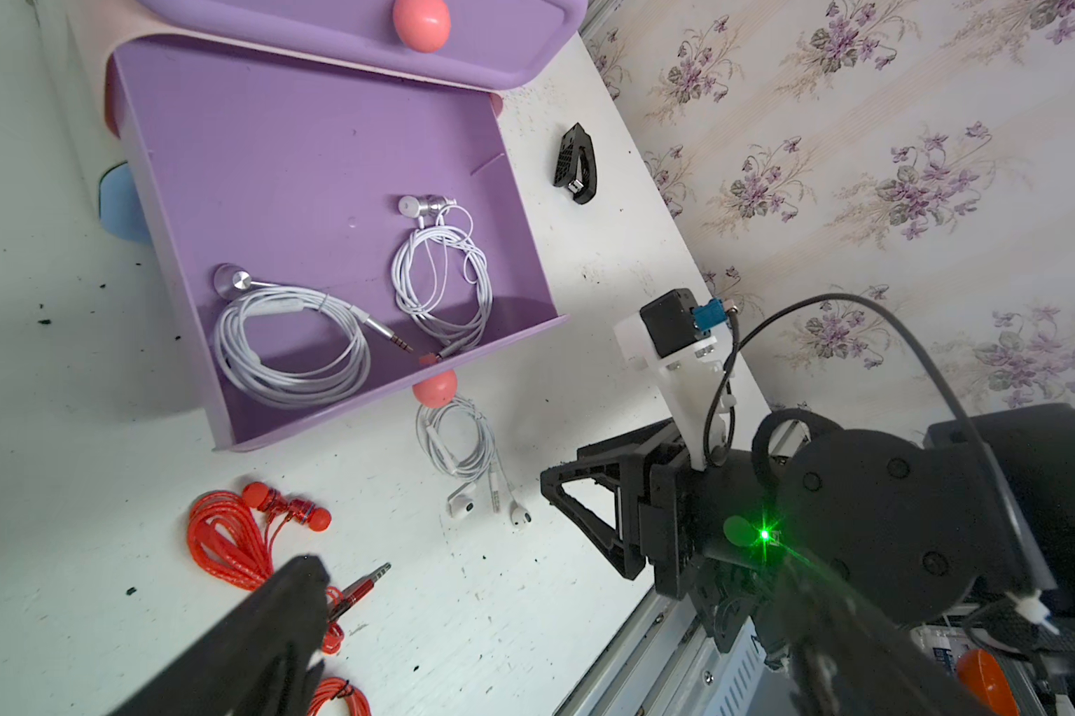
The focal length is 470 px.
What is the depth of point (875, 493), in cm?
17.0
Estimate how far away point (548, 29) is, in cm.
24.1
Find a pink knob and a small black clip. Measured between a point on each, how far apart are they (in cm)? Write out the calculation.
Pink knob: pixel (419, 5), depth: about 18.9 cm
Small black clip: pixel (578, 174), depth: about 58.1 cm
Gap across the image: about 9.3 cm
Depth gap = 58.1 - 18.9 = 39.2 cm
Straight-line distance = sqrt(gap across the image^2 + depth gap^2) = sqrt(9.3^2 + 39.2^2) = 40.3 cm
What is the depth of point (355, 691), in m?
0.246
